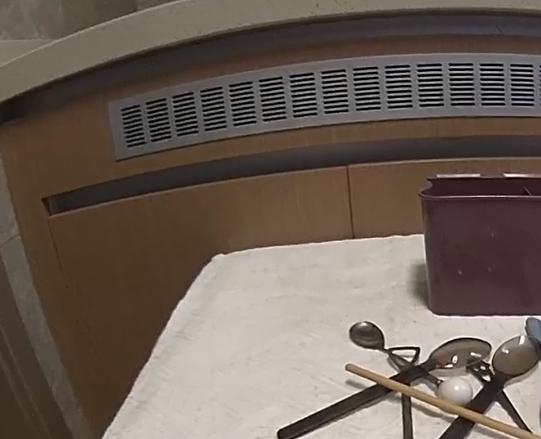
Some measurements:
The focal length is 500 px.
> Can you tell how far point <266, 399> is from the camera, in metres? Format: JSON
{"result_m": 0.329}
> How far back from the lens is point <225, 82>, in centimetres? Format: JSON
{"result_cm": 61.7}
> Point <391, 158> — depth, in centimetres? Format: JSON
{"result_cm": 61.2}
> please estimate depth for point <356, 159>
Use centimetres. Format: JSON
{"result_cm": 62.1}
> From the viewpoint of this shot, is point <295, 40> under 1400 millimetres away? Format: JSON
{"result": true}
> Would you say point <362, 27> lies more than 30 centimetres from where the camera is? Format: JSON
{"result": true}
